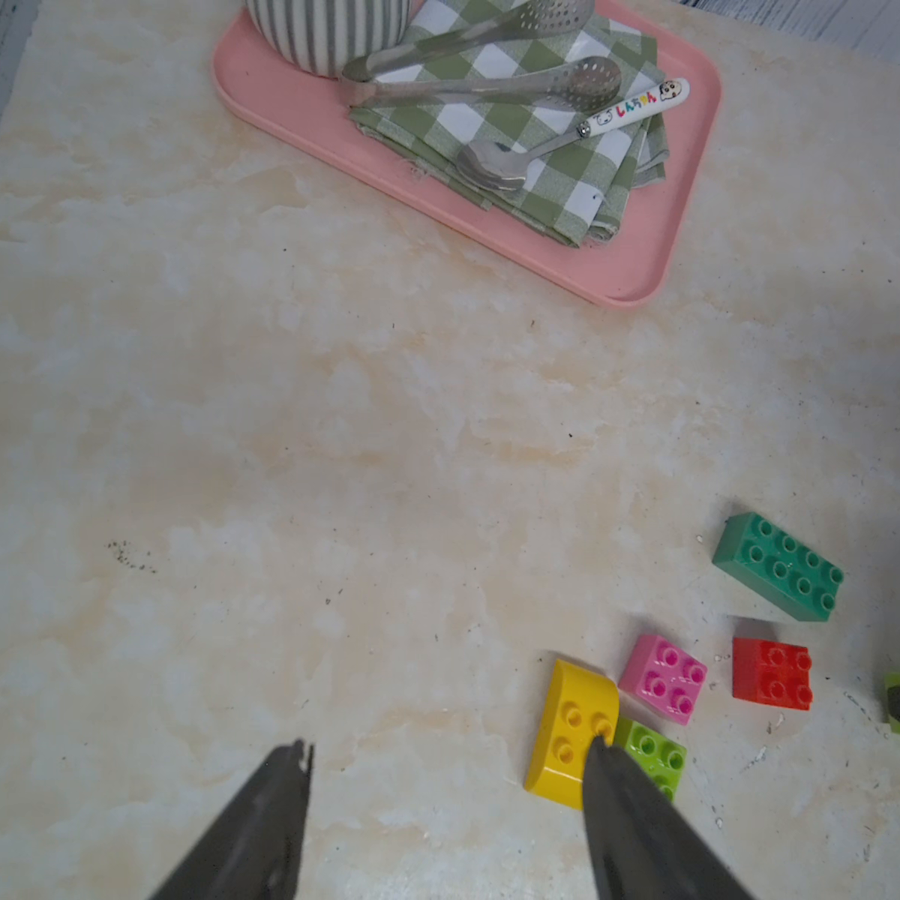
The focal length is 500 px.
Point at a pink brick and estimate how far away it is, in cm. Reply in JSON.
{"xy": [664, 679], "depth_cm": 25.6}
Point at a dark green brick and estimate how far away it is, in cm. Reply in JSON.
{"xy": [763, 557], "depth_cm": 27.5}
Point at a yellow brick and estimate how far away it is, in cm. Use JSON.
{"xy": [583, 704], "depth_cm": 25.1}
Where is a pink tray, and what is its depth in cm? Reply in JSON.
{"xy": [289, 101], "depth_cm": 30.5}
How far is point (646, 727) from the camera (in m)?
0.27
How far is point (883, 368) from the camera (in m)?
0.34
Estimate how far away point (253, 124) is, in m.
0.30
